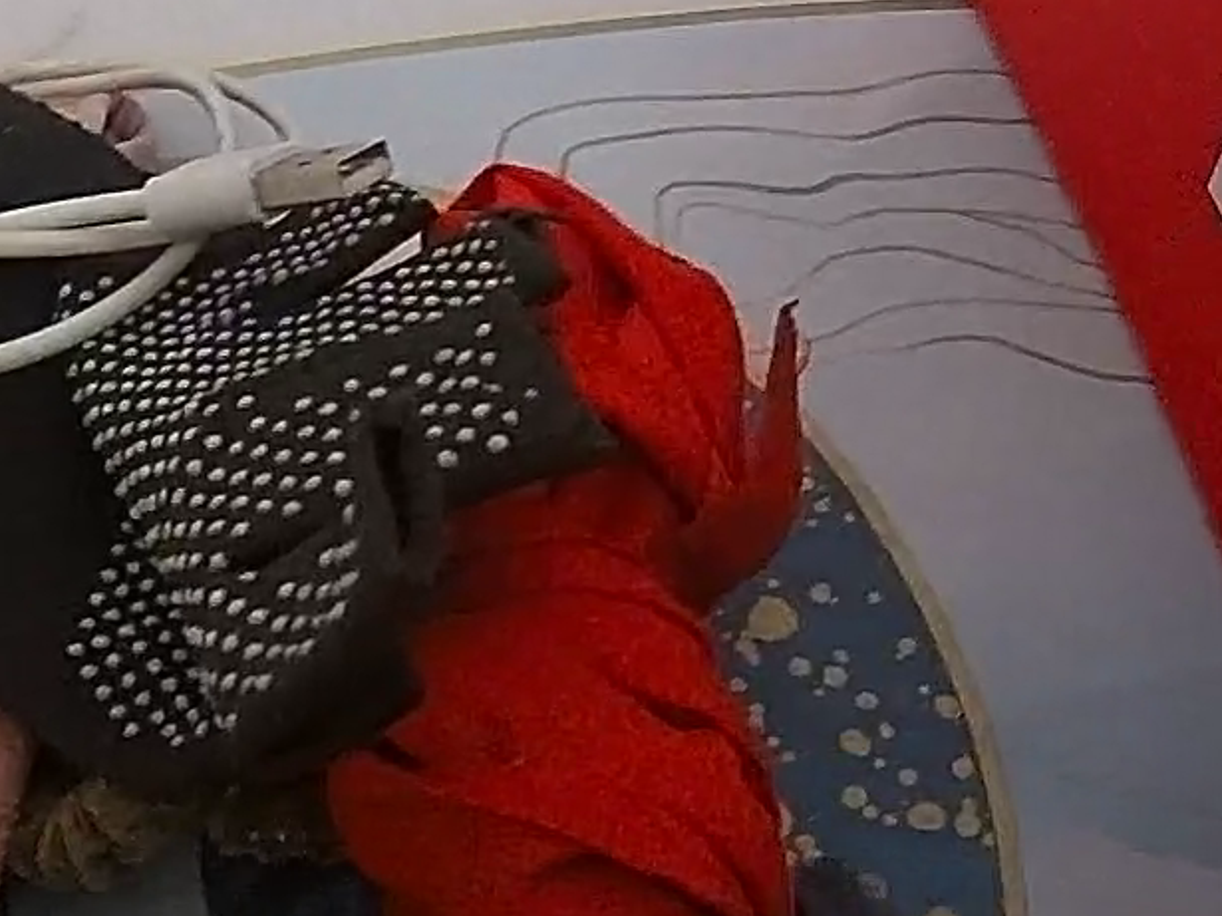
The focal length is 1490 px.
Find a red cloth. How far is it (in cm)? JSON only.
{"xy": [571, 841], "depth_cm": 12.9}
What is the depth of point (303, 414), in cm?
14.8
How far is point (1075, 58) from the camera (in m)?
0.228
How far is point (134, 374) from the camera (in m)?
0.167
